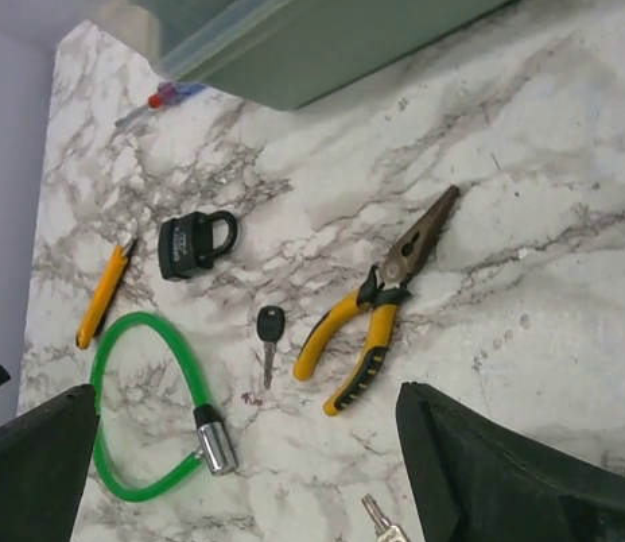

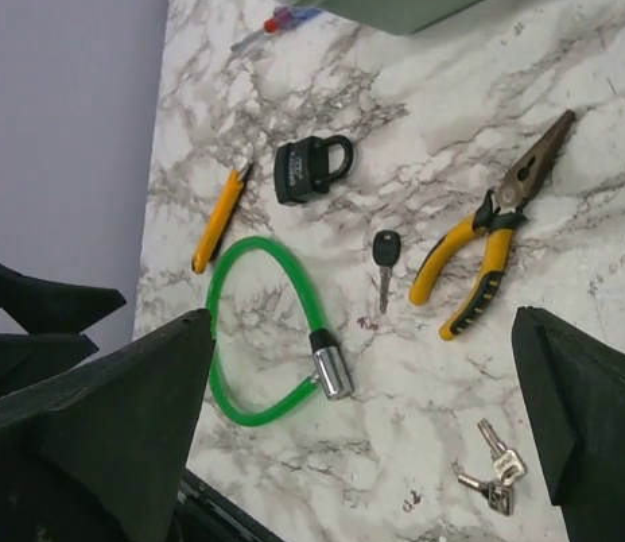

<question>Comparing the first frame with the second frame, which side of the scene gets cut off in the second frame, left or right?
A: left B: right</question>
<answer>B</answer>
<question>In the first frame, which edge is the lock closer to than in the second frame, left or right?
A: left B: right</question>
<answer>A</answer>
